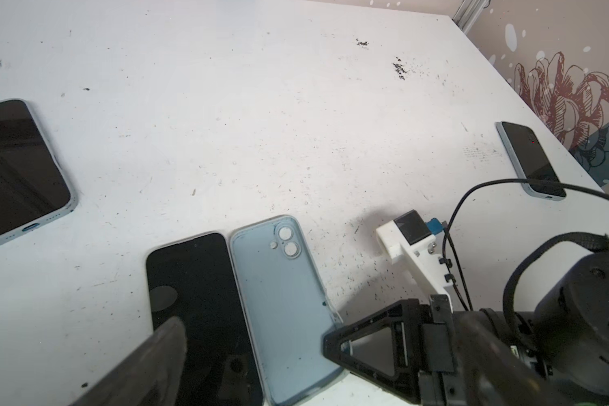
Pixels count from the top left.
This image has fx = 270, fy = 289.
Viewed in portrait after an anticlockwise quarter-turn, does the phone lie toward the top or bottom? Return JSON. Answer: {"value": "bottom"}
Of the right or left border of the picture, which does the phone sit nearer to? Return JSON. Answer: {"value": "left"}
